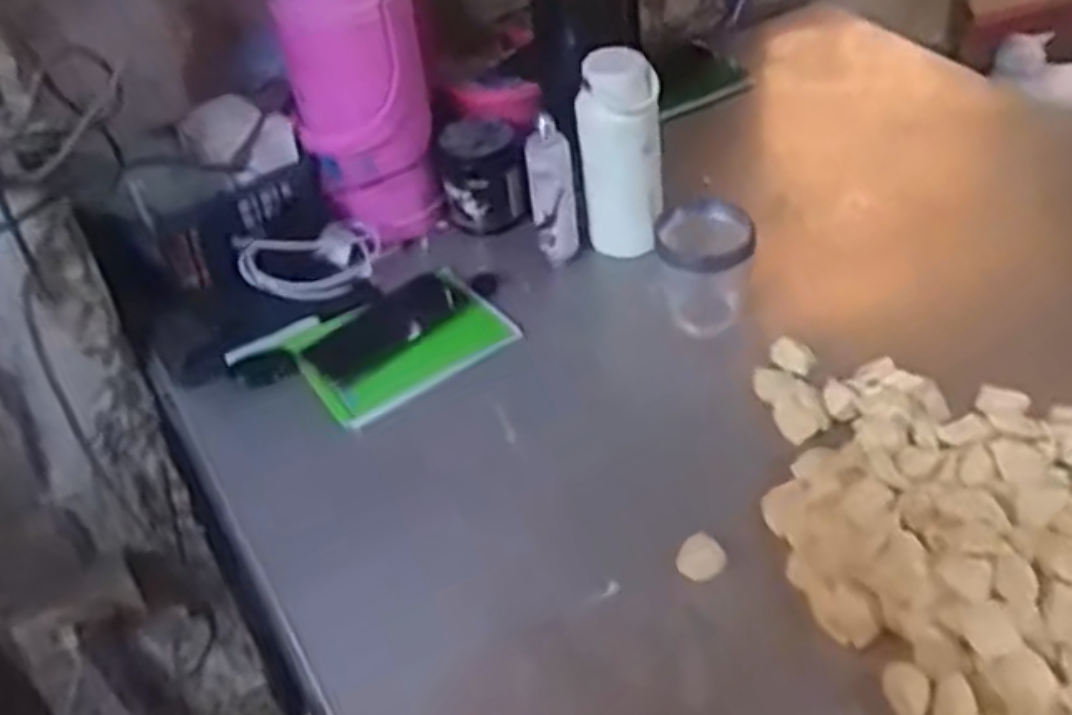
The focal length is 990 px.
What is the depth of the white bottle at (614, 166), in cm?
112.6
